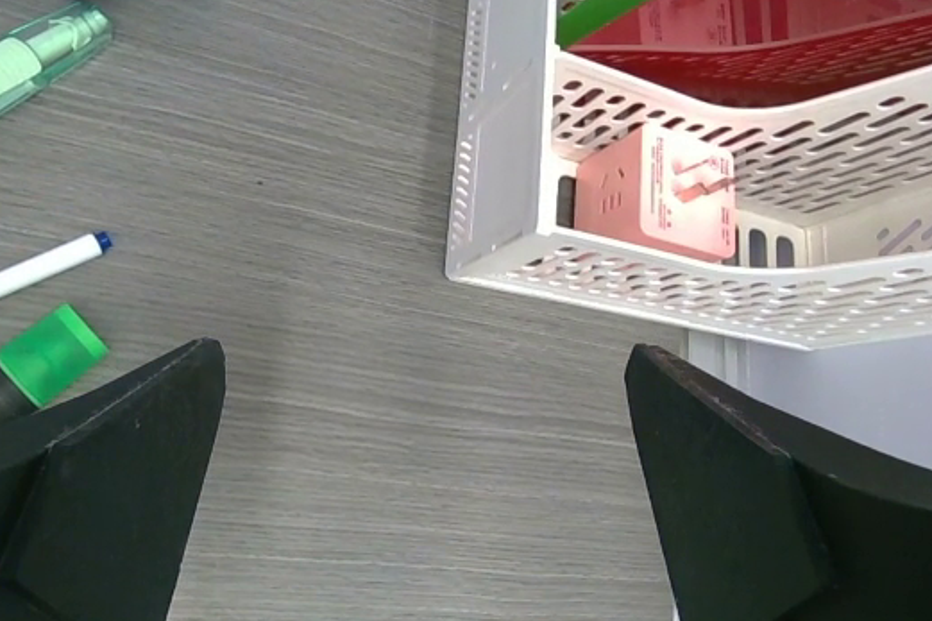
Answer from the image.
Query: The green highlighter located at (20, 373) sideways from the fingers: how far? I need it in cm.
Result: Just about 15.0 cm left.
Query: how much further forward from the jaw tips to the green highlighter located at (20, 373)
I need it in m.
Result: Estimated 0.054 m.
